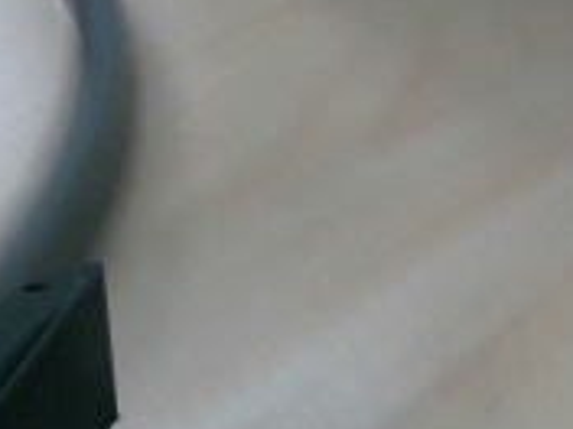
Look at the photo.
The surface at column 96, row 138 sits 162 millimeters from the camera.
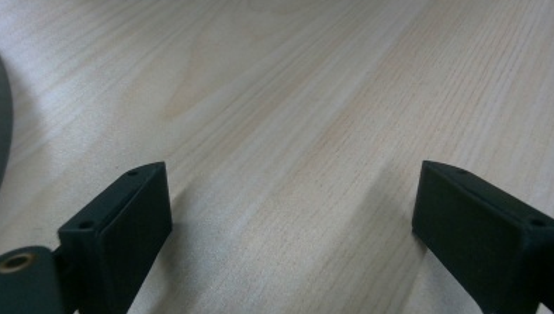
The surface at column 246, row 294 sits 92 millimeters from the camera.
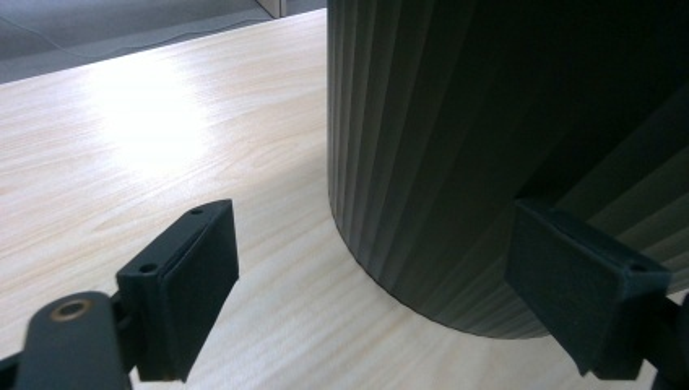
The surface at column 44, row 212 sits 205 millimeters from the camera.
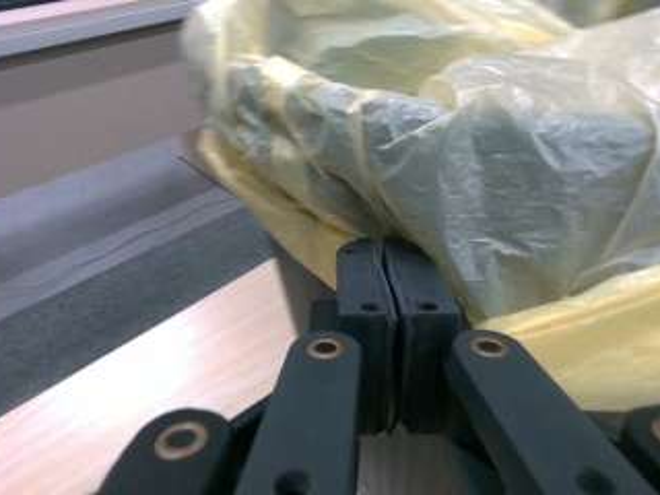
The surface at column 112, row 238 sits 1673 millimeters from the camera.
